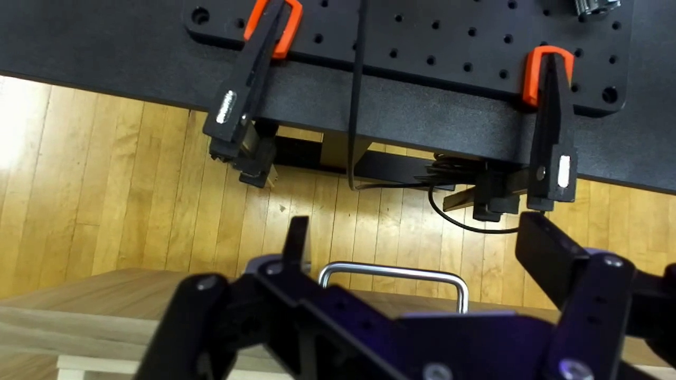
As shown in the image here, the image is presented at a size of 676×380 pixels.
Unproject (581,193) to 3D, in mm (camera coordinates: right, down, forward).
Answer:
(644, 10, 1038)

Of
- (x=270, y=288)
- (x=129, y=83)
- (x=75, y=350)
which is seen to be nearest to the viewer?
(x=270, y=288)

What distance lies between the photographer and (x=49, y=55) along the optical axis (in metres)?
0.226

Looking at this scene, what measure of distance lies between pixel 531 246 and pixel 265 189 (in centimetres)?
84.7

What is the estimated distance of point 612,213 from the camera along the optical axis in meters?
1.044

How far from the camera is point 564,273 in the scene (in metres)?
0.128

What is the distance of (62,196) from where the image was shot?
0.919m

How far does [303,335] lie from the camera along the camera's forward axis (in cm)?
9.7

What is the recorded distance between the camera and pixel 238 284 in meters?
0.116

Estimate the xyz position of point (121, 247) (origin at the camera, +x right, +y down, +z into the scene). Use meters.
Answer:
(-0.519, 0.137, 0.917)

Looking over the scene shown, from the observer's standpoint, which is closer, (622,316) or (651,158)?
(622,316)

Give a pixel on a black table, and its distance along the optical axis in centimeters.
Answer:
[412,111], 24.1 centimeters

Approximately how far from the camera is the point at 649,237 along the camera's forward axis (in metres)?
1.050

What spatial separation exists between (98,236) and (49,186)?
0.547 feet

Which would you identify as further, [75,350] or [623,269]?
[75,350]

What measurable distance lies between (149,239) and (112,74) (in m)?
0.788

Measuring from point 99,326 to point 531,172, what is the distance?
24.7cm

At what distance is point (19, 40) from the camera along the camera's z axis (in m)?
0.226
